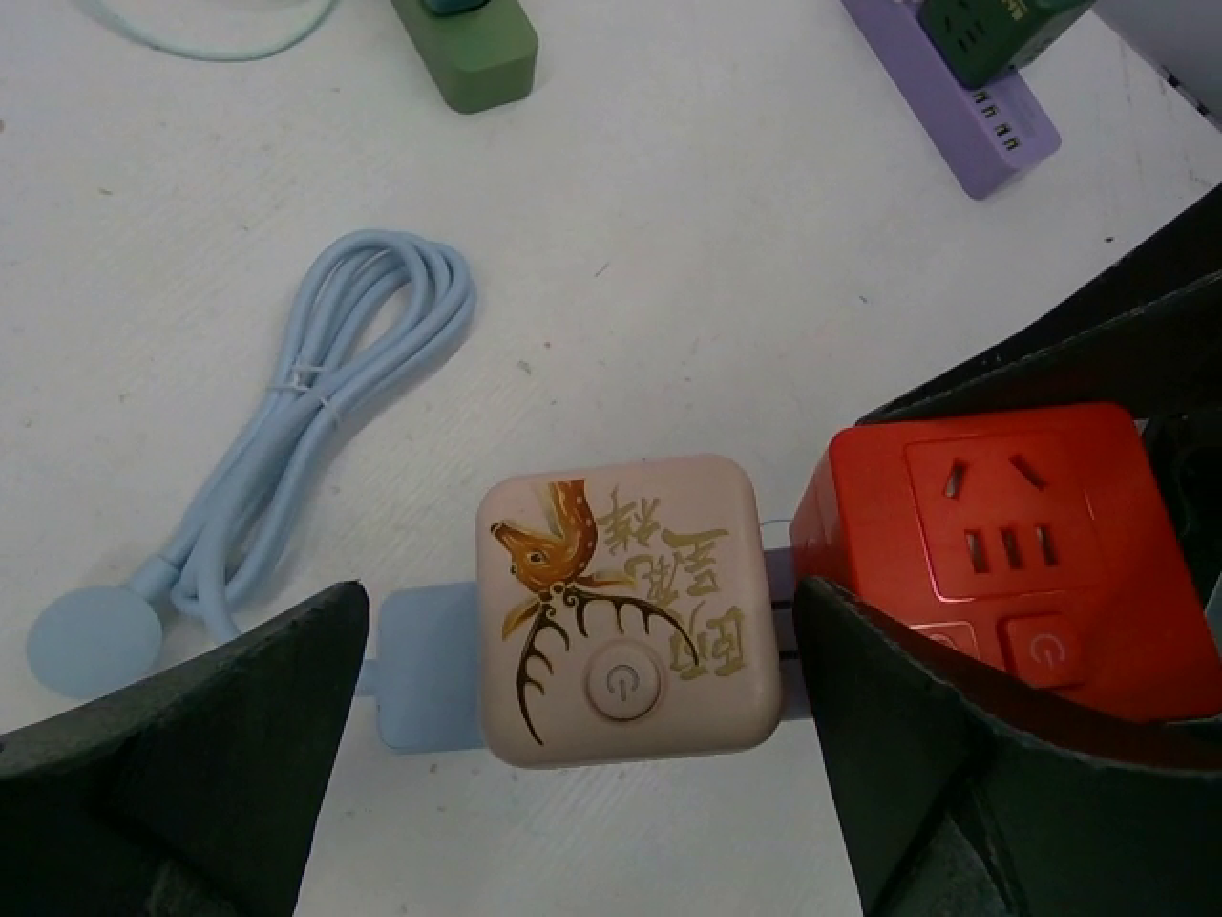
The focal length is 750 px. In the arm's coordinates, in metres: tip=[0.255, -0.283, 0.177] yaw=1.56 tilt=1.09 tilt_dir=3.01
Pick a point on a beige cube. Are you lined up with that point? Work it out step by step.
Beige cube: pixel (631, 608)
Spot straight below the gripper: (582, 587)
Error right in the picture ≈ 0.007 m
Error up in the picture ≈ -0.005 m
Picture right, in the arm's axes = (cos(yaw), sin(yaw)) = (cos(1.56), sin(1.56)) = (0.011, 1.000)
Picture up, in the arm's axes = (-sin(yaw), cos(yaw)) = (-1.000, 0.011)
Move = error right × picture right + error up × picture up = 0.007 × (0.011, 1.000) + (-0.005) × (-1.000, 0.011) = (0.005, 0.007) m
Goal = tip + move = (0.255, -0.283) + (0.005, 0.007) = (0.260, -0.276) m
Distance to move = √(0.005² + 0.007²) = 0.009 m
Lined up (within 0.02 m)? 0.009 < 0.02, so yes
